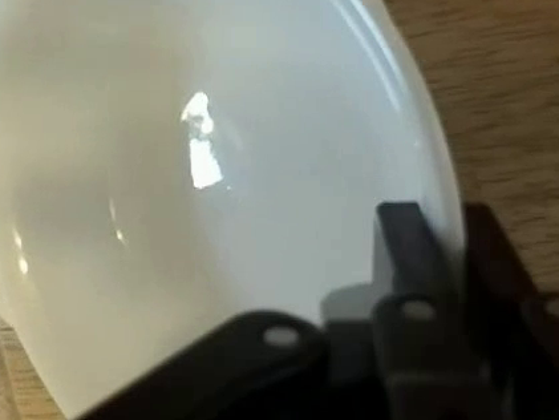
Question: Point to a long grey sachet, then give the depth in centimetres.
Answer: I can't see the long grey sachet here.

Question: Estimate the distance from the camera to the spot at column 181, row 150. Reply in plain English.
Answer: It's roughly 23.5 cm from the lens.

Question: Can you tell how far the white plate at column 189, row 49 is from the camera? Reply in plain English.
Answer: The camera is 22.5 cm from the white plate at column 189, row 49.

Question: What's the depth to the spot at column 452, row 213? Reply in plain English.
Answer: The spot at column 452, row 213 sits about 16.5 cm away.

